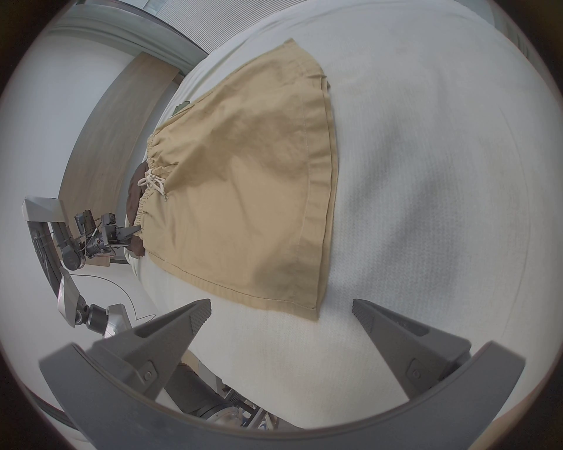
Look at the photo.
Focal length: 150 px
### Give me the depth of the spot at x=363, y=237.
Approx. 9.9 cm

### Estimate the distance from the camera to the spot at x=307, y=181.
Approx. 12.7 cm

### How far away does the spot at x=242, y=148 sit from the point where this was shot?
Approx. 16.1 cm

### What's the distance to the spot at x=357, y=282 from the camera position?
Approx. 9.6 cm

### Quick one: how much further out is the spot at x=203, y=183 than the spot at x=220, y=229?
Approx. 3.5 cm

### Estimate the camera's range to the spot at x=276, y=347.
Approx. 12.0 cm

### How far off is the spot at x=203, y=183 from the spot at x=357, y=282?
Approx. 23.9 cm

